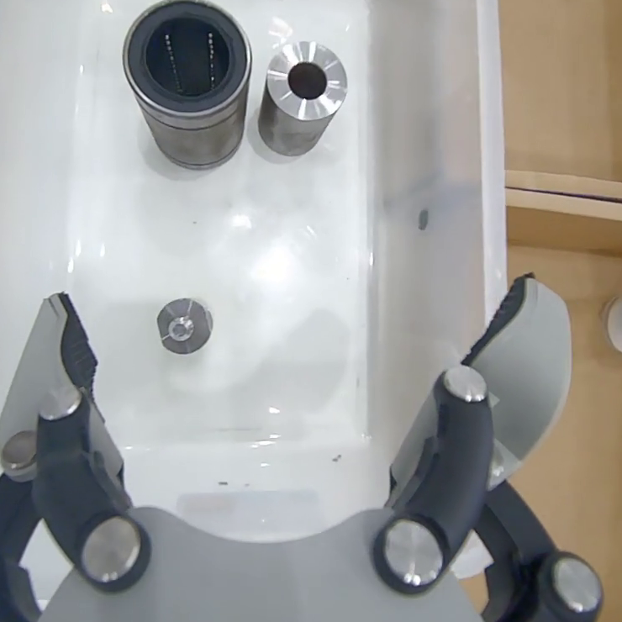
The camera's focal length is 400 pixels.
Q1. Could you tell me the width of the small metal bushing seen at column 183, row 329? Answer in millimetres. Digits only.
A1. 23

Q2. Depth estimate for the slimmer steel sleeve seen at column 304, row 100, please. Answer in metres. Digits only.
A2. 0.183

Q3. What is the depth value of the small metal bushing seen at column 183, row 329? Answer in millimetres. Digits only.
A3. 173

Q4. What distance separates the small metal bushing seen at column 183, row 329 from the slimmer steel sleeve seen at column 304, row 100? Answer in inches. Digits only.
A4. 4.6

